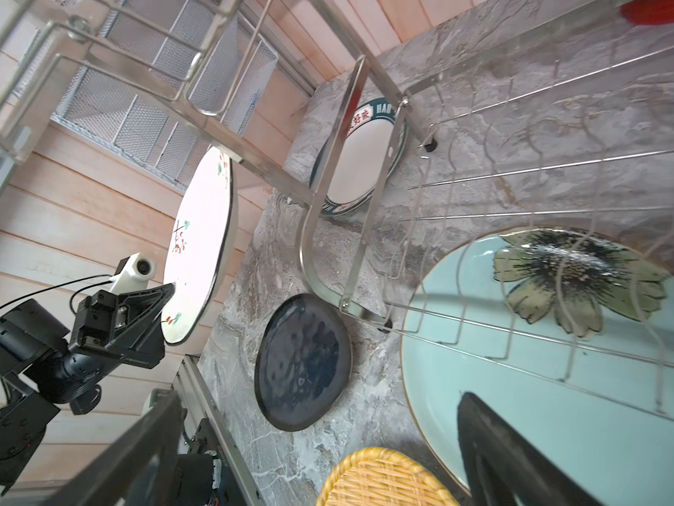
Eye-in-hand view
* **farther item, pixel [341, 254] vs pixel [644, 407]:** Pixel [341, 254]
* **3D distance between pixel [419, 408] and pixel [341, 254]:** 225 millimeters
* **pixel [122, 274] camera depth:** 372 millimeters
